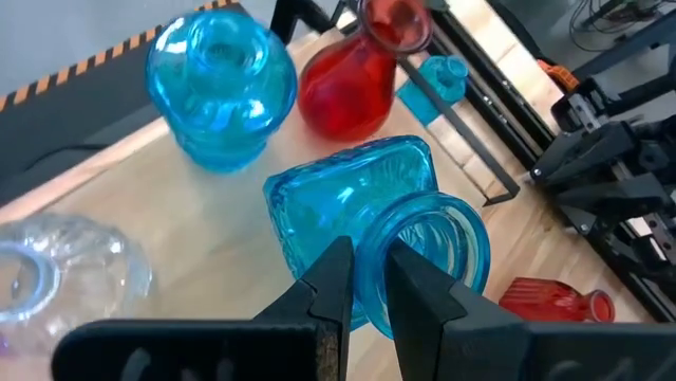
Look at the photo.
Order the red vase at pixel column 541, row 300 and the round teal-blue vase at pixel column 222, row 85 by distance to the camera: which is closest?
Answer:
Should be the round teal-blue vase.
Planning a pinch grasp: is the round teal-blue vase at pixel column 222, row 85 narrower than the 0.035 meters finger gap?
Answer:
no
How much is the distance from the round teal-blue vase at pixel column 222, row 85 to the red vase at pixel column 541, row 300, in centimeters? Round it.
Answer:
Best guess: 42 centimeters.
